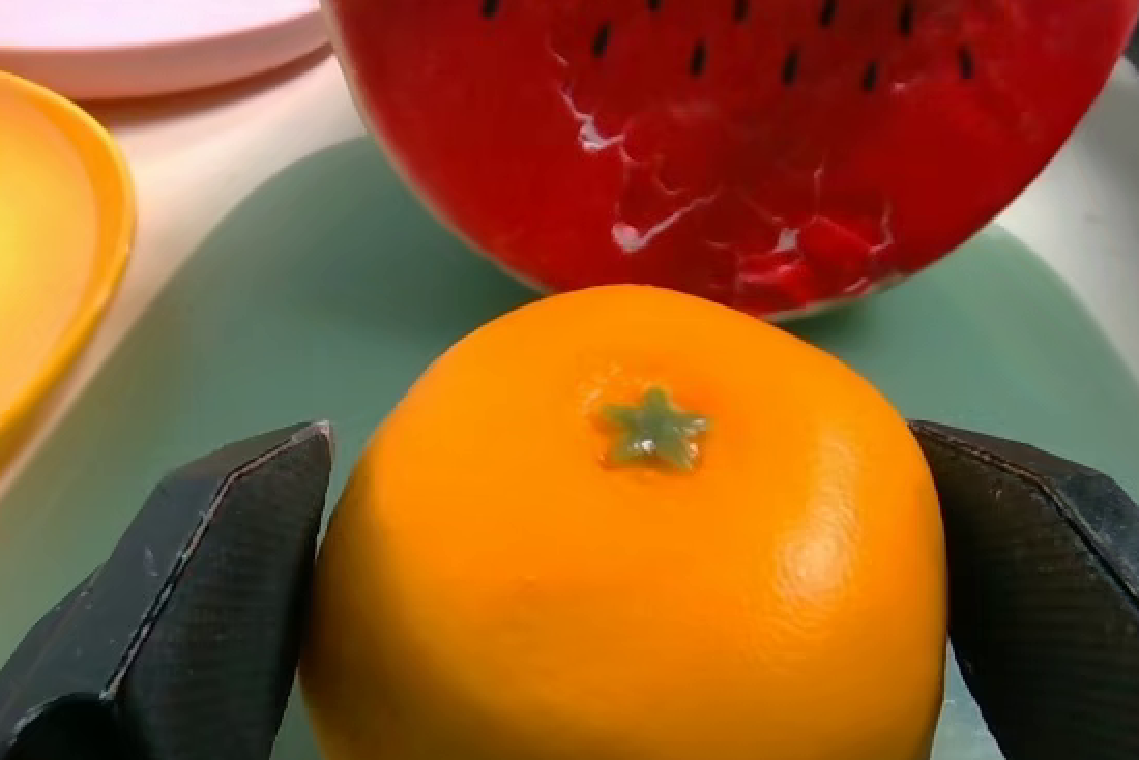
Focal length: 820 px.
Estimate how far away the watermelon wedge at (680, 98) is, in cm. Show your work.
True span: about 13.9 cm
Opposite edges: (355, 96), (1093, 101)
Span in pixels = sqrt((1093 - 355)^2 + (101 - 96)^2) = 738 px
Distance = focal length * true span / span in pixels = 820 * 13.9 / 738 = 15.4 cm
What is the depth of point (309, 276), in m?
0.186
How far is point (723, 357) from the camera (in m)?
0.088
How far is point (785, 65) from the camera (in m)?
0.156
